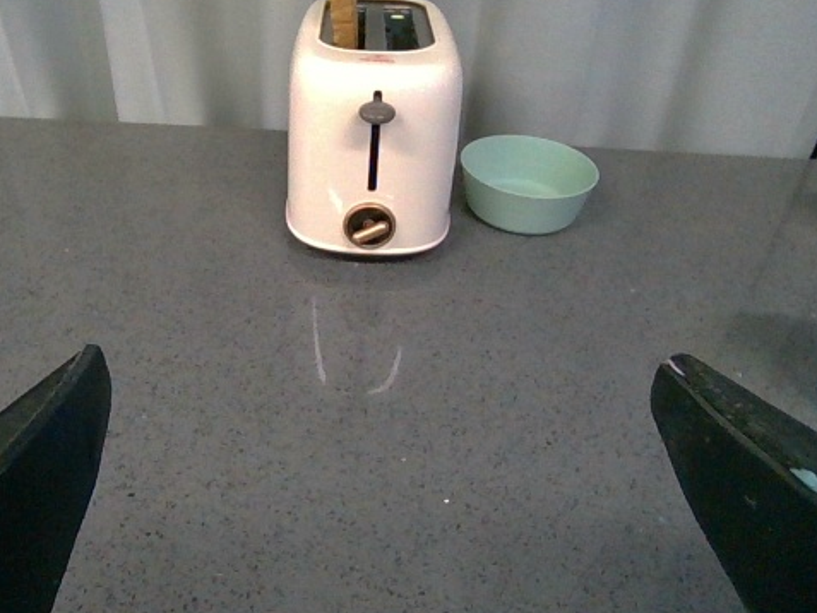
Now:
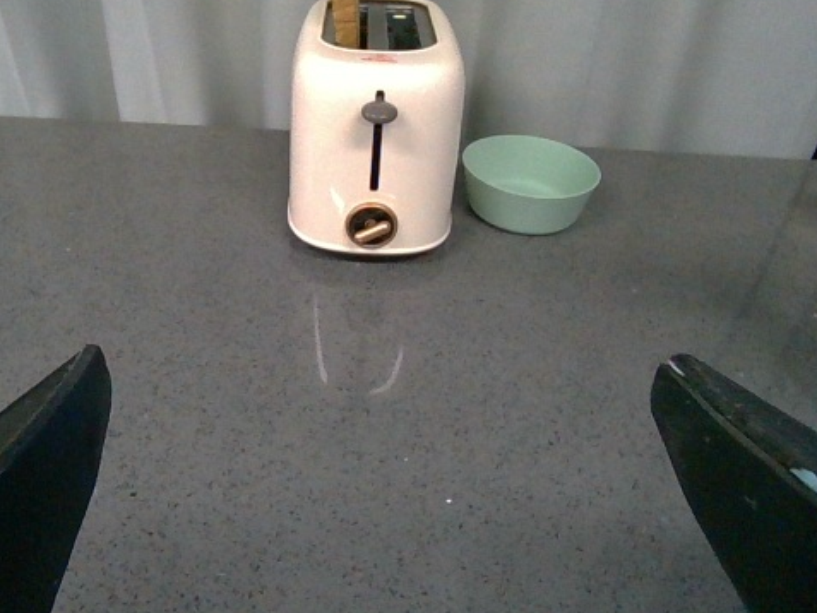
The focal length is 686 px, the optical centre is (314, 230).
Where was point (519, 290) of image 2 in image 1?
[517, 290]
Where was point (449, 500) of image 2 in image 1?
[447, 500]
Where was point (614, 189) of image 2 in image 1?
[612, 188]
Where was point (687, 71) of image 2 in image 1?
[685, 70]
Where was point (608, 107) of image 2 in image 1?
[607, 106]
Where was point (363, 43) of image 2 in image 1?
[361, 44]
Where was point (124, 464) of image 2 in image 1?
[122, 465]
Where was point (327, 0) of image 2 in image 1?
[325, 1]
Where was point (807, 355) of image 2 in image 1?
[805, 354]
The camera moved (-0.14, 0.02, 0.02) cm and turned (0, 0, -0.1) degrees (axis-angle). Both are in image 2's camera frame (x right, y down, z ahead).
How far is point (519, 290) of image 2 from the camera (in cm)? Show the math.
Match in image 1: (517, 290)
Lens distortion: small
With the camera's turn undone = (517, 290) rotated by (0, 0, 0.1) degrees = (517, 290)
Parallax in x = 517 - 519 = -2 px, too small to triangulate
Depth by eye: about 52.7 cm
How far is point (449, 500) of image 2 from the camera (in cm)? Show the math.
Match in image 1: (447, 500)
Lens distortion: small
With the camera's turn undone = (447, 500) rotated by (0, 0, 0.1) degrees = (447, 500)
Parallax in x = 447 - 449 = -2 px, too small to triangulate
Depth by eye: about 36.5 cm
